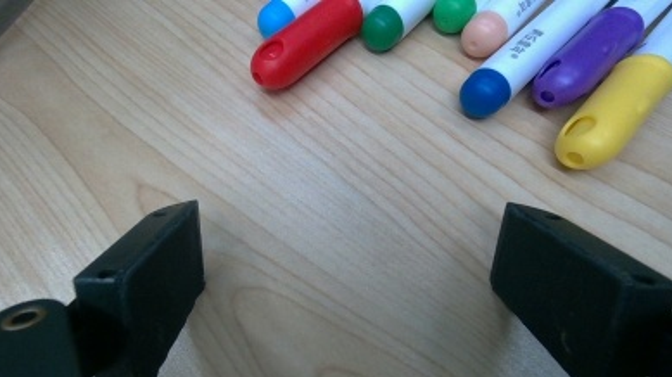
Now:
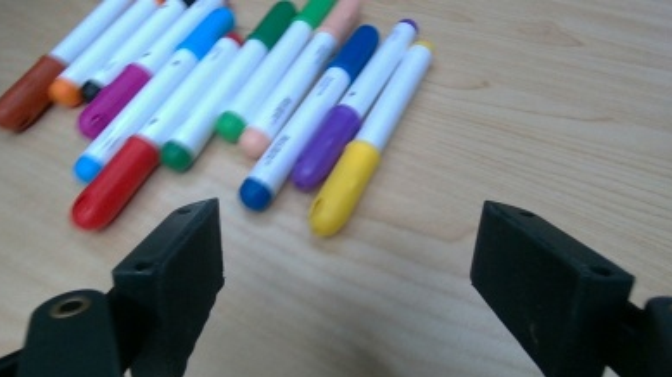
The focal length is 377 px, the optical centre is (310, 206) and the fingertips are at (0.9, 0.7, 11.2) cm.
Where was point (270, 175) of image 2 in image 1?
[513, 72]
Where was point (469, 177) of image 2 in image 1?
out of view
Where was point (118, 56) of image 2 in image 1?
out of view
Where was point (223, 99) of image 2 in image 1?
out of view
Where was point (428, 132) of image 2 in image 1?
out of view
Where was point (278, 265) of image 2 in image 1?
[500, 192]
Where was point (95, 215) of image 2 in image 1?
[279, 69]
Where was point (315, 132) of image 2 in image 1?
[578, 33]
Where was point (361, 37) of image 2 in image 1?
out of view
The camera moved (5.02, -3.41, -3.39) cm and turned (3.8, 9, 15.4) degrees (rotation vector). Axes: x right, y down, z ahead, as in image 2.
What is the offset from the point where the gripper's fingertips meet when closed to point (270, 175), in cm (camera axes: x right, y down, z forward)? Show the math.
Match in image 1: (513, 72)
Lens distortion: small
Corrected for the turn = (513, 72) rotated by (-3.8, -9, -15.4) degrees = (404, 69)
Shift in x = 404 - 270 = 134 px
Pixels from centre = 404 - 310 = 94 px
Depth = (focal length * move right - pixels from centre * move ahead) / shift = (377 * 5.02 - 94 * (-3.39)) / 134 = (1892.54 - (-318.66)) / 134 = 2211.2 / 134 = 16.5 cm
Right of the camera = (x - centre x) * depth / focal length = (270 - 310) * 16.5 / 377 = -1.8 cm
Down from the camera = (y - centre y) * depth / focal length = (175 - 206) * 16.5 / 377 = -1.4 cm
From the fingertips = (right, down, depth) - fingertips = (-1.8, -1.4, 16.5) - (0.9, 0.7, 11.2) = (-2.7, -2.1, 5.3) cm
Is that point where the fingertips would close? no
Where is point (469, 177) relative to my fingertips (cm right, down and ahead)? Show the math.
Match in image 1: out of view, so can't triangulate
Depth ≈ 18.0 cm
Right of the camera = (x - centre x) * depth / focal length = (469 - 310) * 18.0 / 377 = 7.6 cm
Down from the camera = (y - centre y) * depth / focal length = (177 - 206) * 18.0 / 377 = -1.4 cm
From the fingertips = (right, down, depth) - fingertips = (7.6, -1.4, 18.0) - (0.9, 0.7, 11.2) = (6.7, -2.1, 6.8) cm
Is that point where the fingertips would close? no
